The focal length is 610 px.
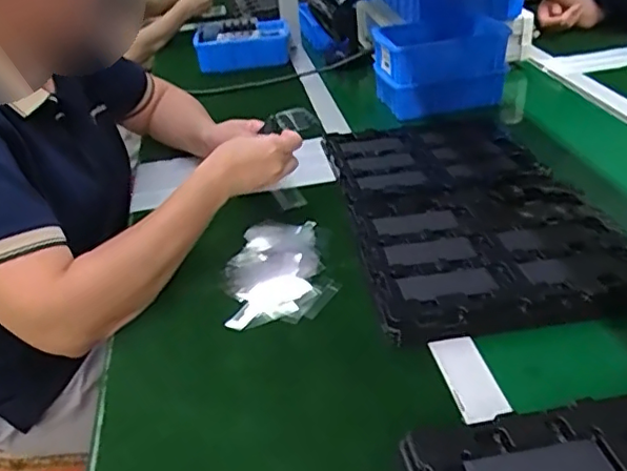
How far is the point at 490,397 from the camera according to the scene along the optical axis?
50.5cm

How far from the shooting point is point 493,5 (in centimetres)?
106.0

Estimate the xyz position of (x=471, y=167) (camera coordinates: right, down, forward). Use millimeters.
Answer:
(217, -93, 829)

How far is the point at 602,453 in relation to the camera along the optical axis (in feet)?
1.35

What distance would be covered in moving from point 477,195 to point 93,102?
0.54 m

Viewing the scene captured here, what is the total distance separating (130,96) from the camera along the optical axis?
915mm

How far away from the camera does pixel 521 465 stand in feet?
1.34

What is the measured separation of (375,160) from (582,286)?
36.8cm

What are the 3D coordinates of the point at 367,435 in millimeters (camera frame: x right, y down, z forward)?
(43, 159, 479)

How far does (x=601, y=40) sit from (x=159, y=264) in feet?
3.53

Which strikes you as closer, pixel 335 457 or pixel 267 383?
pixel 335 457

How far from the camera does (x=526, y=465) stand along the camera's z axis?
1.346 ft

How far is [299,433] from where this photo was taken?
484 mm

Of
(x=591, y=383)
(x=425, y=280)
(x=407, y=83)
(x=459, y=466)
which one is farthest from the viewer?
(x=407, y=83)

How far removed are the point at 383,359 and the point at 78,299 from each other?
0.964ft

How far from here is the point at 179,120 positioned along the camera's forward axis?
1.03 metres

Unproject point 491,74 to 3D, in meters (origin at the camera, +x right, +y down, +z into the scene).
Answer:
(0.289, -0.262, 0.983)

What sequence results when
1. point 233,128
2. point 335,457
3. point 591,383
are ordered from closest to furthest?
1. point 335,457
2. point 591,383
3. point 233,128

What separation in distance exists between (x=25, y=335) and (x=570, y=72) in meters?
1.02

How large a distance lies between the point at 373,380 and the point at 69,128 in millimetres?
513

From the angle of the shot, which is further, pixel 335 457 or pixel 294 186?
pixel 294 186

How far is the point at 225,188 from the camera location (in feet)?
2.29

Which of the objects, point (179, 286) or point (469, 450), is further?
point (179, 286)
